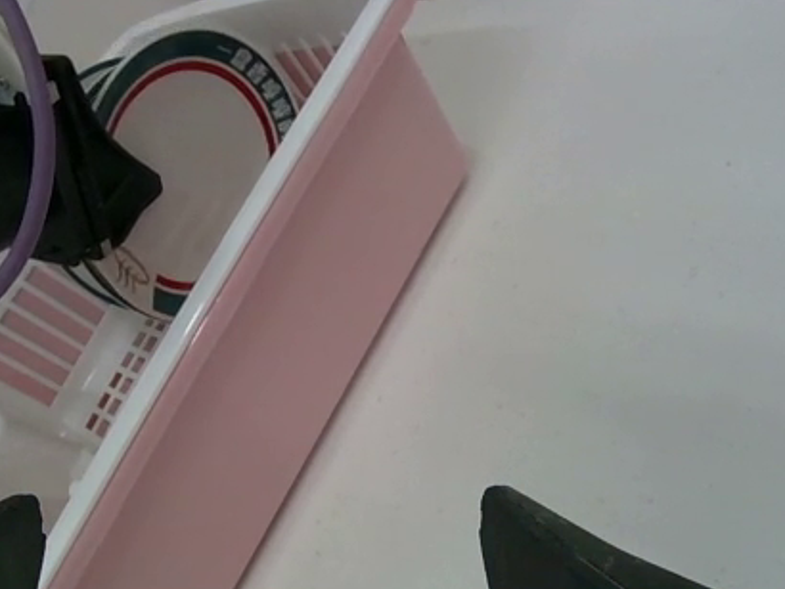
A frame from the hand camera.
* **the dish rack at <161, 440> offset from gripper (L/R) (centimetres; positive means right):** -5.6
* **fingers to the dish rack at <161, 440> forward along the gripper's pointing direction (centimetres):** 15.0
